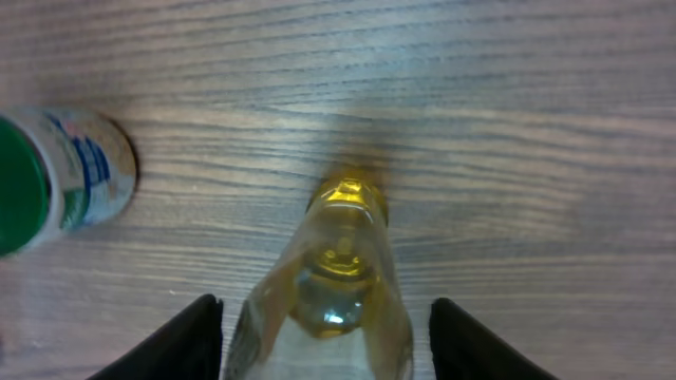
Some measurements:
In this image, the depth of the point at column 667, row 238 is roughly 185mm.
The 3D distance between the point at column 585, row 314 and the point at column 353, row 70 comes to 193mm.
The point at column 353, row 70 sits 182mm from the camera.
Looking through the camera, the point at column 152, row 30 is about 187mm away.
